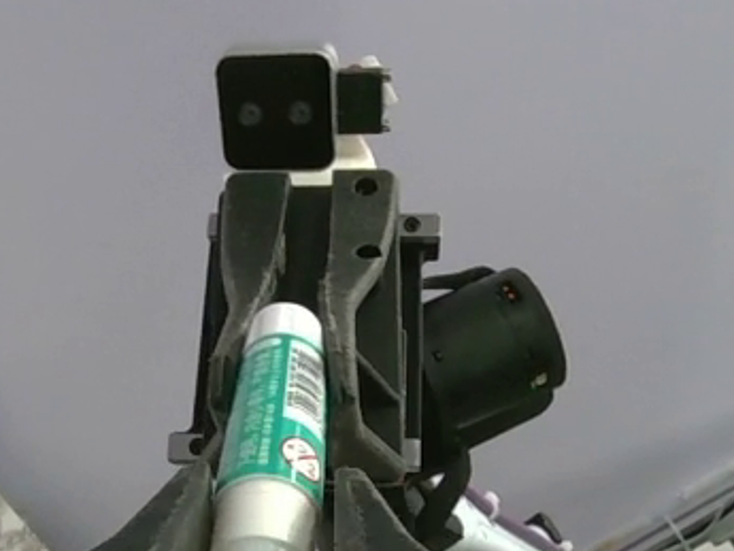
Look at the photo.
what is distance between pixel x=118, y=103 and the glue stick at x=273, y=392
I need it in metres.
I'd say 0.622 metres.
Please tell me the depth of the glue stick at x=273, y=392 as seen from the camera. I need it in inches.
The camera is 6.3 inches from the glue stick at x=273, y=392.
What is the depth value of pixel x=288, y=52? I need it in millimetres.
298 millimetres.
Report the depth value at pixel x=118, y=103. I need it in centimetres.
It's roughly 72.5 centimetres from the lens.
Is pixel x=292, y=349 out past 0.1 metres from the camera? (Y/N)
Y
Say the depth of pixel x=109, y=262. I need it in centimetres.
The depth is 75.2 centimetres.
